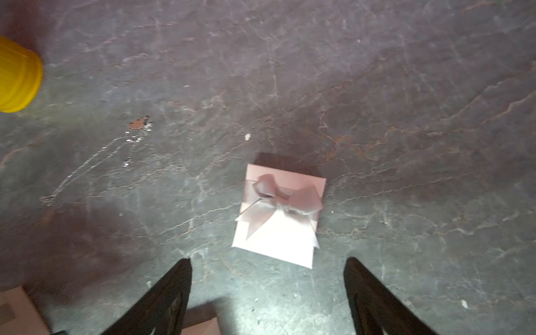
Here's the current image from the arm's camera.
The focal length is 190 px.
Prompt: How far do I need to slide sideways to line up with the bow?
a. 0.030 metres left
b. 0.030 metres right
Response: b

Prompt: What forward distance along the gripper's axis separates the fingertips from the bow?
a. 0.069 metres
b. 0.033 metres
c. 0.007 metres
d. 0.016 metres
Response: a

